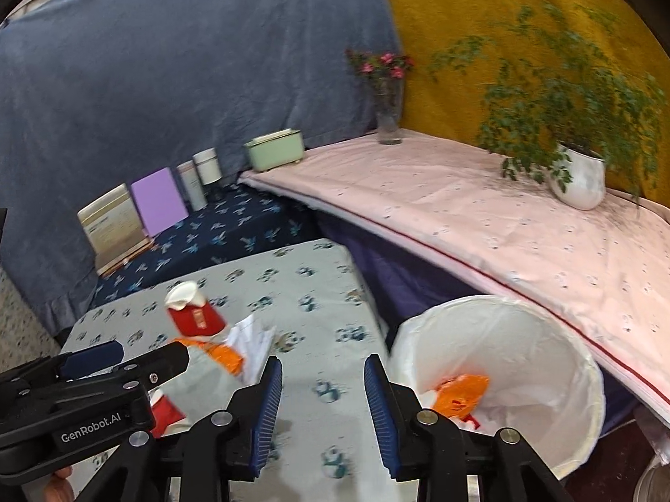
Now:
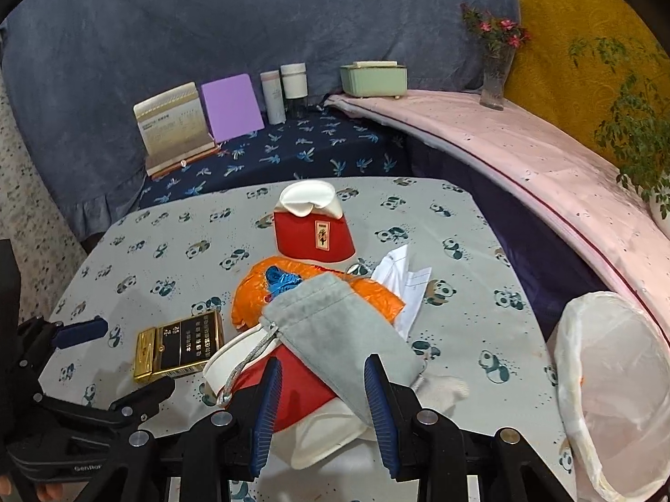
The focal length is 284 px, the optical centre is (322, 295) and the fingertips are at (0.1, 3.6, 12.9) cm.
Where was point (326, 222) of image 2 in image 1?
[199, 309]
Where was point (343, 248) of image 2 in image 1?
[215, 324]
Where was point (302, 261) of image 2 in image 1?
[192, 338]
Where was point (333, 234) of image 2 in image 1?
[206, 316]
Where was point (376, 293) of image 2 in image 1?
[223, 354]
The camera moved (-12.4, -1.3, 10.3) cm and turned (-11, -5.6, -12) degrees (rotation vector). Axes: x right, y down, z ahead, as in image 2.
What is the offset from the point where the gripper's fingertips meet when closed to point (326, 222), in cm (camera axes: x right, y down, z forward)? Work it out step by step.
Match in image 1: (199, 309)
Lens distortion: too large to triangulate
Depth ~ 24.8 cm
Right of the camera = (x - centre x) * depth / focal length = (326 - 322) * 24.8 / 284 = 0.3 cm
Down from the camera = (y - centre y) * depth / focal length = (222 - 295) * 24.8 / 284 = -6.4 cm
Offset = (right, down, depth) - fingertips = (0.3, -6.4, 24.8) - (0.1, 3.6, 12.9) = (0.2, -10.0, 11.9) cm
Between the fingers? no
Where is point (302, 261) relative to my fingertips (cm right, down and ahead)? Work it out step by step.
Match in image 1: (192, 338)
Lens distortion: too large to triangulate
Depth ~ 27.5 cm
Right of the camera = (x - centre x) * depth / focal length = (302 - 322) * 27.5 / 284 = -1.9 cm
Down from the camera = (y - centre y) * depth / focal length = (261 - 295) * 27.5 / 284 = -3.3 cm
Offset = (right, down, depth) - fingertips = (-1.9, -3.3, 27.5) - (0.1, 3.6, 12.9) = (-2.0, -6.9, 14.6) cm
Between the fingers? no
